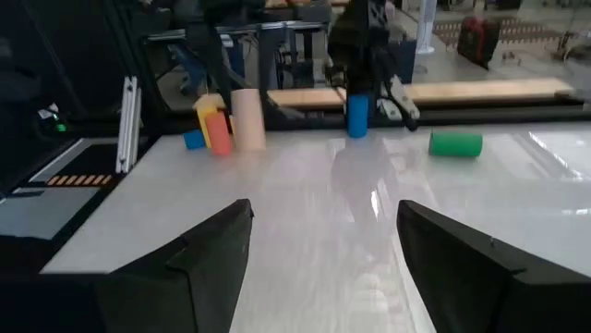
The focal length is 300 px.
If a visual-servo error is the blue cylinder @ (357, 103)'s pixel position minus the blue block @ (194, 137)'s, does the x part of that error point right or left?

Right

Horizontally in the camera view, the space between the blue block @ (194, 137) and the blue cylinder @ (357, 103) lies on which side of the blue block @ (194, 137), right or left?

Right

